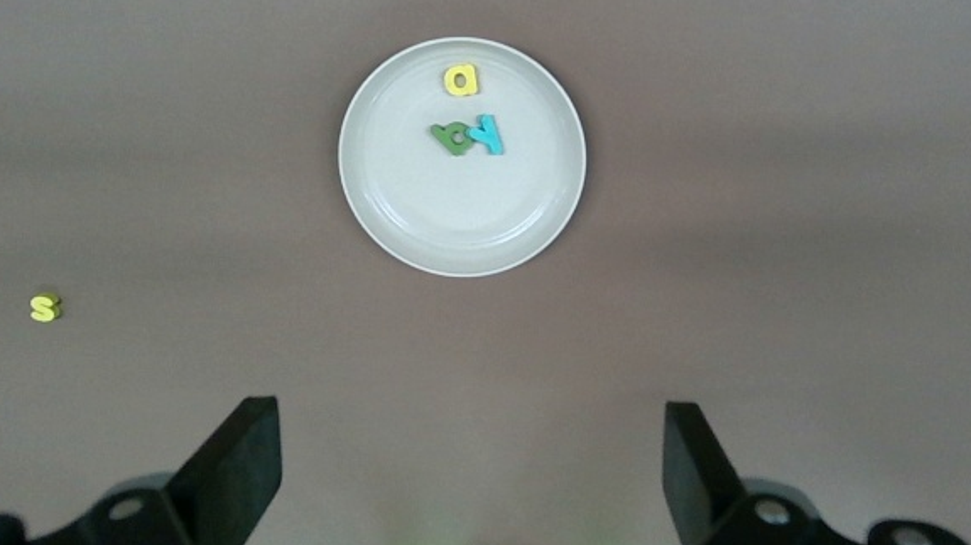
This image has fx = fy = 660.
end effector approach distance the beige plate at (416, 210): 39.4 centimeters
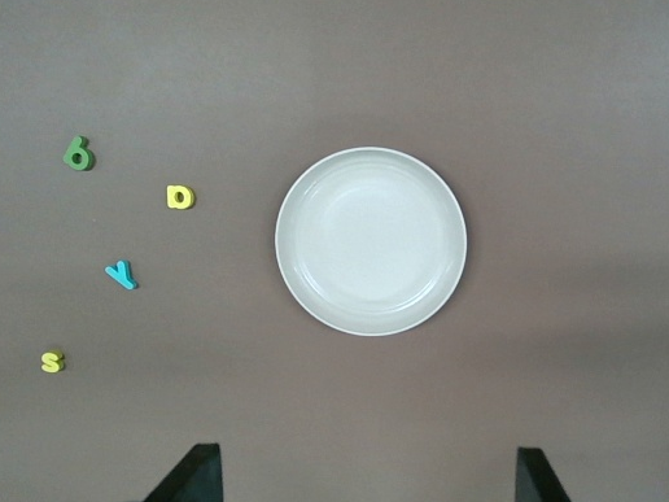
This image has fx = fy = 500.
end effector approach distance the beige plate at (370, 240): 38.5 centimeters
